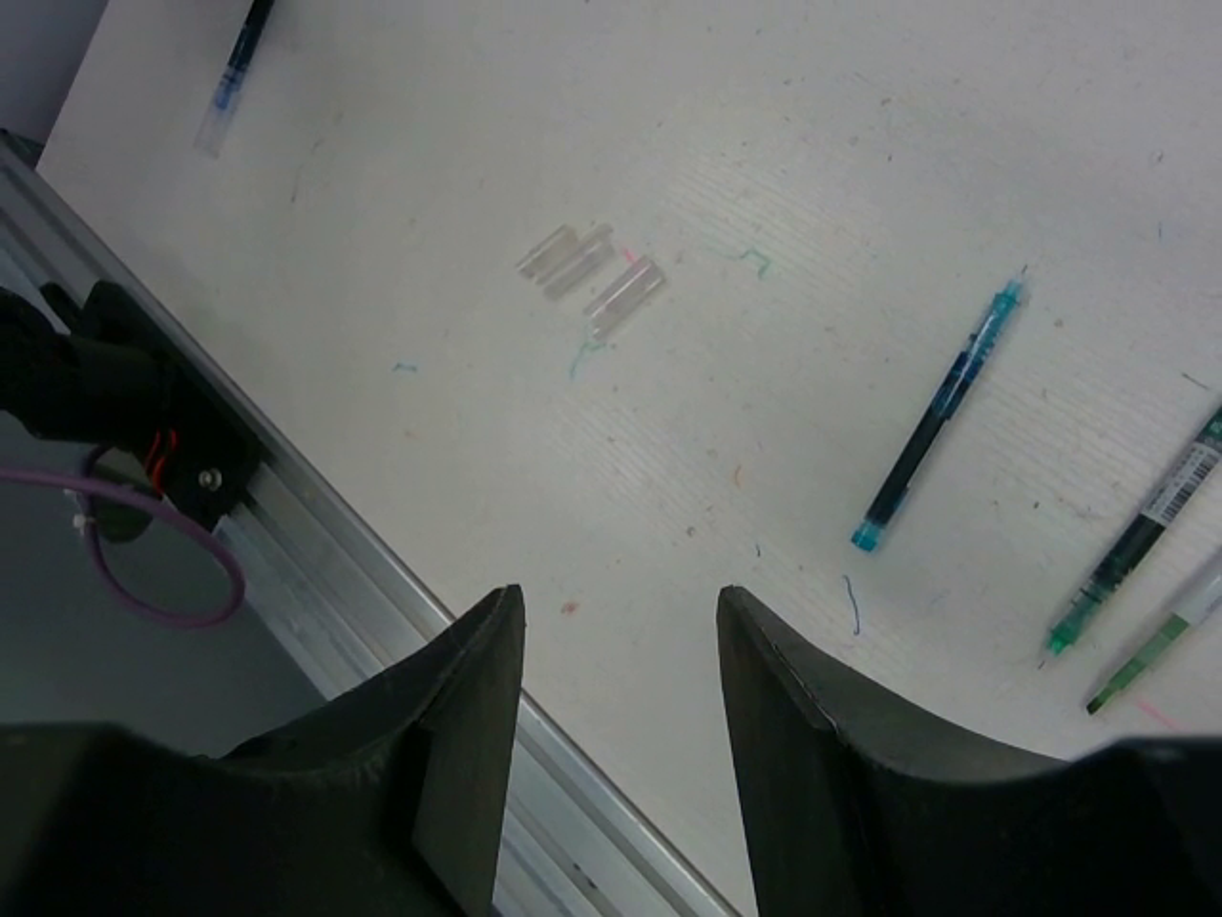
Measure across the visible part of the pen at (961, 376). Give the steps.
True size ≈ 12.3 cm
Edges: (861, 546), (1025, 268)
Size in the image = √((1025 − 861)² + (546 − 268)²) = 323 px
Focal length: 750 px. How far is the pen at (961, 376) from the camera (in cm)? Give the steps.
Depth = focal length × true size / size in the image = 750 × 12.3 / 323 = 28.6 cm
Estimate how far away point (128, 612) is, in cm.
48.3
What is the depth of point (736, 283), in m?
0.330
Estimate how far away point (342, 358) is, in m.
0.426
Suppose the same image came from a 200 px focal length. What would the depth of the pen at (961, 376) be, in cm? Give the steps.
Depth = focal length × true size / size in the image = 200 × 12.3 / 323 = 7.6 cm
